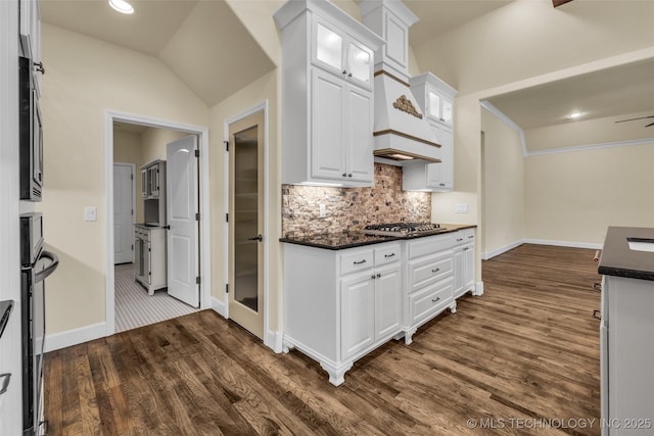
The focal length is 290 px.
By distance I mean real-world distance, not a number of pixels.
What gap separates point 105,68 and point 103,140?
0.70 meters

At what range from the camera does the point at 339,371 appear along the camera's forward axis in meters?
2.08

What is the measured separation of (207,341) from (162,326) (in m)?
0.71

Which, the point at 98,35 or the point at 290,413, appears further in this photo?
the point at 98,35

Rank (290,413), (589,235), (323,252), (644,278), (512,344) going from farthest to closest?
(589,235) > (512,344) > (323,252) > (290,413) > (644,278)

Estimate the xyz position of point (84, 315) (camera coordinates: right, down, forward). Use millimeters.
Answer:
(-2285, 914, 2725)

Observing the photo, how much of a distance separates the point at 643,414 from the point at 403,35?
3.66 meters

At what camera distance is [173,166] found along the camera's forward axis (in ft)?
12.7

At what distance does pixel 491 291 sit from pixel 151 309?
4.59 m

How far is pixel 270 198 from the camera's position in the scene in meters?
2.61

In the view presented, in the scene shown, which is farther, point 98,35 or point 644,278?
point 98,35

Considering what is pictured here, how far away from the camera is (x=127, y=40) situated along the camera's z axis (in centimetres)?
284

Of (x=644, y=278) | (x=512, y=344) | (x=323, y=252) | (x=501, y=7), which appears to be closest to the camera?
(x=644, y=278)

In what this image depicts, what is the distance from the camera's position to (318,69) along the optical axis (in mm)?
2352

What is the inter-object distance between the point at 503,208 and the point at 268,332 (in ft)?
22.5

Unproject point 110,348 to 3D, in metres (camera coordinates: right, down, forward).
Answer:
(-1.94, 1.18, 2.60)

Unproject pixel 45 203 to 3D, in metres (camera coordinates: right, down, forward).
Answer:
(-2.46, -0.13, 2.53)

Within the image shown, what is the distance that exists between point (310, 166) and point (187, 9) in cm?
177

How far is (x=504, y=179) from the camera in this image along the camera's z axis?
7262 mm

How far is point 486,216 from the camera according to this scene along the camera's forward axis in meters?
6.41

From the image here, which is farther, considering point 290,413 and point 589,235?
point 589,235

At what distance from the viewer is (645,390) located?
3.39ft

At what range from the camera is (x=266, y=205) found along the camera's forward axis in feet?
8.68
